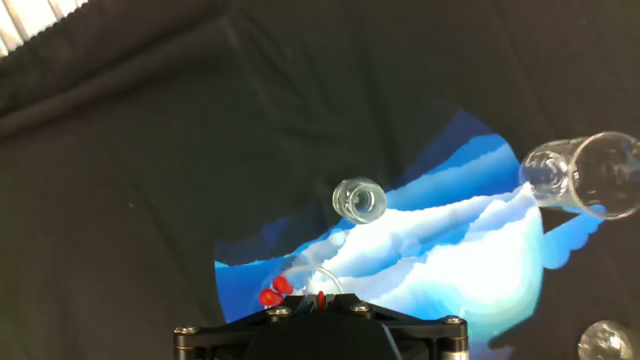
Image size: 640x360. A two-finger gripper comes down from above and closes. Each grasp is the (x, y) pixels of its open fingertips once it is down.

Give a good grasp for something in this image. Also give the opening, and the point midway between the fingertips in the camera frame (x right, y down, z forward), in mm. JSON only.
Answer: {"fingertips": [[350, 231], [369, 169]], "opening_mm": 65, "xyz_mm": [36, 14, 450]}

